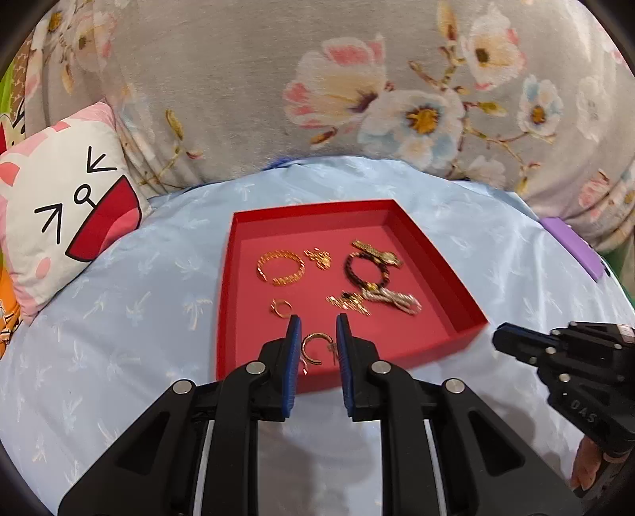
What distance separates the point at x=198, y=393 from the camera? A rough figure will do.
About 7 cm.
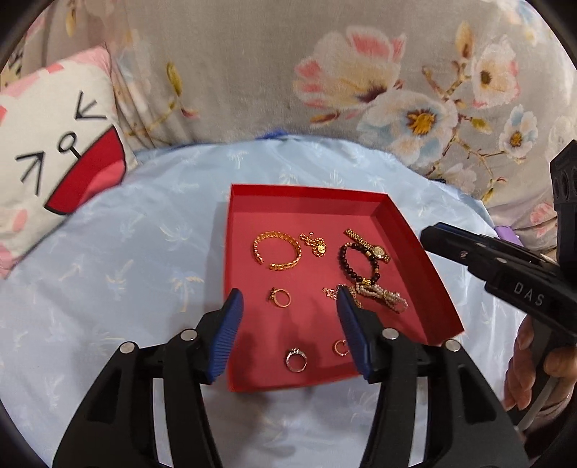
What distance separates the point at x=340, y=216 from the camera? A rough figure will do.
About 34 cm.
